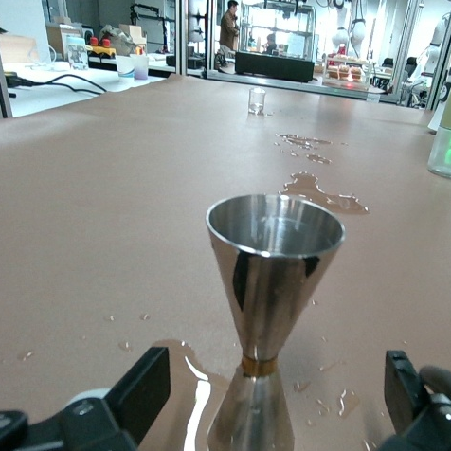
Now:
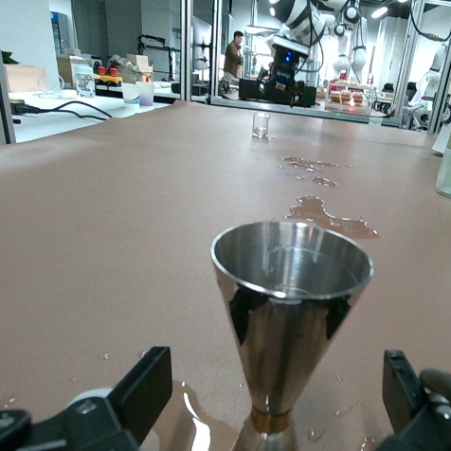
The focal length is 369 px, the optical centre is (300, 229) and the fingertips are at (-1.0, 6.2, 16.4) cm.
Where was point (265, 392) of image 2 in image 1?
[253, 341]
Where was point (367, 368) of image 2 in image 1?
[350, 331]
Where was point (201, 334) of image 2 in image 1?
[198, 300]
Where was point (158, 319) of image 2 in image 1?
[158, 286]
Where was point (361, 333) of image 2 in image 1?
[347, 302]
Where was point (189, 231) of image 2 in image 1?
[187, 206]
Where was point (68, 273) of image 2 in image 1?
[71, 244]
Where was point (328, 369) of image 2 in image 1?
[314, 331]
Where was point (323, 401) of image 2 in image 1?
[309, 358]
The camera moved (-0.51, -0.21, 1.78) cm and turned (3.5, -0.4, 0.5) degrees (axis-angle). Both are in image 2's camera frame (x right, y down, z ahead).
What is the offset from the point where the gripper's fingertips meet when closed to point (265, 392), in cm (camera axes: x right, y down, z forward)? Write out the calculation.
In image 1: (253, 341)
Lens distortion: small
Without the rotation = (253, 341) rotated by (-3.5, 0.4, -0.5) degrees = (256, 366)
Parallax in y = 366 − 392 = -26 px
Pixels from centre = 366 − 229 = 137 px
Depth = (focal length × move down − pixels from centre × move ahead) / parallax = (369 × (-0.21) − 137 × 1.78) / (-26) = (-77.49 − 243.86) / (-26) = -321.35 / (-26) = 12.4 cm
Right of the camera = (x − centre x) × depth / focal length = (265 − 300) × 12.4 / 369 = -1.2 cm
Down from the camera = (y − centre y) × depth / focal length = (392 − 229) × 12.4 / 369 = 5.5 cm
Offset = (right, down, depth) − fingertips = (-1.2, 5.5, 12.4) − (-1.0, 6.2, 16.4) = (-0.2, -0.7, -4.0) cm
Is that point where the fingertips would close? maybe
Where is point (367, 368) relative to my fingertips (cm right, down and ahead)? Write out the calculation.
In image 1: (350, 331)
Lens distortion: small
Without the rotation = (350, 331) rotated by (-3.5, 0.4, -0.5) degrees = (355, 355)
Parallax in y = 355 − 368 = -13 px
Pixels from centre = 355 − 229 = 126 px
Depth = (focal length × move down − pixels from centre × move ahead) / parallax = (369 × (-0.21) − 126 × 1.78) / (-13) = (-77.49 − 224.28) / (-13) = -301.77 / (-13) = 23.2 cm
Right of the camera = (x − centre x) × depth / focal length = (367 − 300) × 23.2 / 369 = 4.2 cm
Down from the camera = (y − centre y) × depth / focal length = (368 − 229) × 23.2 / 369 = 8.7 cm
Offset = (right, down, depth) − fingertips = (4.2, 8.7, 23.2) − (-1.0, 6.2, 16.4) = (5.2, 2.5, 6.8) cm
Is that point where the fingertips would close? no
